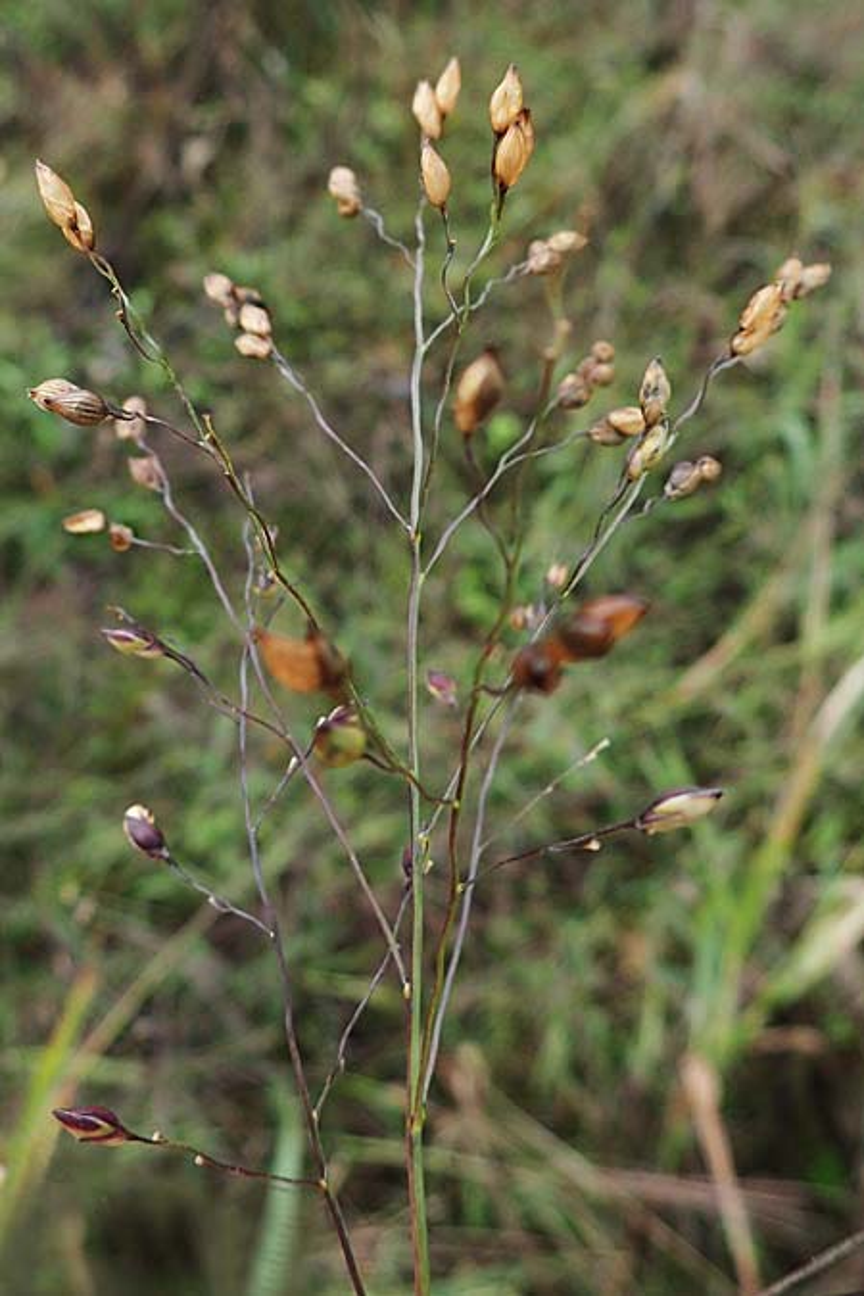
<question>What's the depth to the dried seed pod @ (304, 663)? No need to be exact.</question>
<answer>79 mm.</answer>
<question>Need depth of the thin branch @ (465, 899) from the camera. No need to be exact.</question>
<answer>114 mm.</answer>
